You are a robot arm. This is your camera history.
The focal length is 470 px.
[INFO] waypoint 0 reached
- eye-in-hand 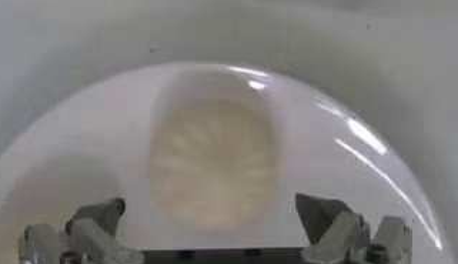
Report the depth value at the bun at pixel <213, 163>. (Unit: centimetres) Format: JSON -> {"result_cm": 30.6}
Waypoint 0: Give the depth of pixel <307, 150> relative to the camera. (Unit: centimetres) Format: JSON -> {"result_cm": 30.9}
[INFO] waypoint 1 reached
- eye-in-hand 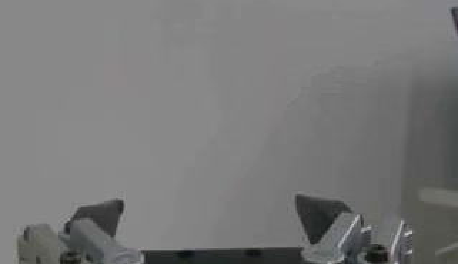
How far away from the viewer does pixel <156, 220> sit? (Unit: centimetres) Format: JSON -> {"result_cm": 60.0}
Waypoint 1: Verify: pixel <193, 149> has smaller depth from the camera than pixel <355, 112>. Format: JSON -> {"result": true}
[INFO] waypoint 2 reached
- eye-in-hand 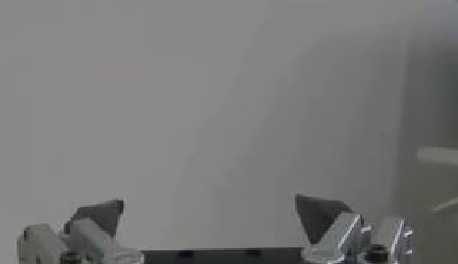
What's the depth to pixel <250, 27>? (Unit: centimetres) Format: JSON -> {"result_cm": 64.9}
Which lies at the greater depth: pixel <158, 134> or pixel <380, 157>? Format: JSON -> {"result": "pixel <380, 157>"}
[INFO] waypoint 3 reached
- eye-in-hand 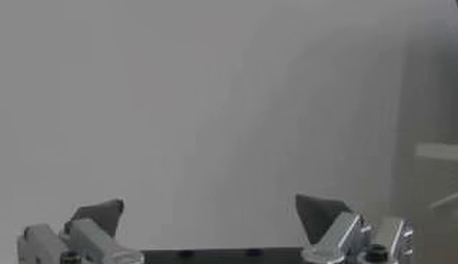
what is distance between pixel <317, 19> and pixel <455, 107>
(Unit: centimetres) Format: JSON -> {"result_cm": 29.3}
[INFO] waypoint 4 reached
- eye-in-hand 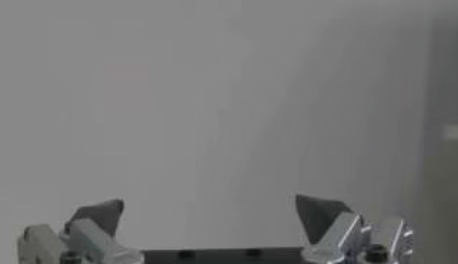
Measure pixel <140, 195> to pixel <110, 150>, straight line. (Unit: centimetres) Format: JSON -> {"result_cm": 6.7}
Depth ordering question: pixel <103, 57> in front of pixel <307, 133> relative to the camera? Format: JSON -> {"result": true}
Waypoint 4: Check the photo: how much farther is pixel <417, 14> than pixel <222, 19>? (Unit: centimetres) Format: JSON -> {"result_cm": 11.4}
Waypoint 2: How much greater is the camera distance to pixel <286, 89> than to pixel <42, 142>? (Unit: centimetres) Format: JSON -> {"result_cm": 12.9}
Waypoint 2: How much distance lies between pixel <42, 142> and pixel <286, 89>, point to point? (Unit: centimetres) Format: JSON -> {"result_cm": 33.5}
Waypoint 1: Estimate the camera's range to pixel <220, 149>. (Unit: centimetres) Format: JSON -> {"result_cm": 63.6}
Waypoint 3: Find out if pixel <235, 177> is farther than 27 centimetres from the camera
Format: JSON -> {"result": true}
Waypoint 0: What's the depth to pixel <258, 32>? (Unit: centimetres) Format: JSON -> {"result_cm": 32.7}
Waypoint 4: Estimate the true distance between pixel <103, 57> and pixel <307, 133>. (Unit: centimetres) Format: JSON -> {"result_cm": 29.7}
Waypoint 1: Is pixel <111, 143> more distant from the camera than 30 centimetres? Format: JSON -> {"result": true}
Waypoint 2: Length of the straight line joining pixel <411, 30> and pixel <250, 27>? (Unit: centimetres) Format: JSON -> {"result_cm": 28.5}
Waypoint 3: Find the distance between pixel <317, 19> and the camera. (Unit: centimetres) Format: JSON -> {"result_cm": 69.4}
